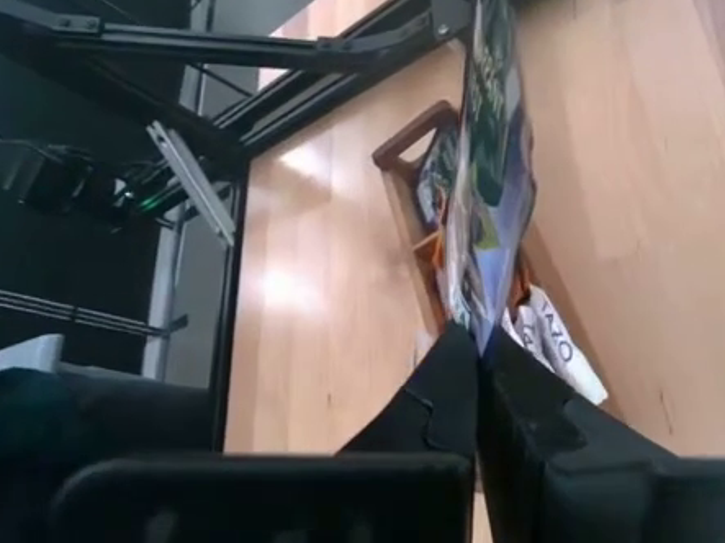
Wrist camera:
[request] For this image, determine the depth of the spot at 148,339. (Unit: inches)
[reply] 93.7
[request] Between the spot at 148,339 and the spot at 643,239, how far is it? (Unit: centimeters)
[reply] 236.1
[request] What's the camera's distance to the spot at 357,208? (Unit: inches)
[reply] 19.2
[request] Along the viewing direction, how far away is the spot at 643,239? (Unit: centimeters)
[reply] 30.0
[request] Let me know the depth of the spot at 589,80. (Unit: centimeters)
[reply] 35.8
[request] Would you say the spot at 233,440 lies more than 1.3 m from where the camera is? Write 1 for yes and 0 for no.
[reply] 0
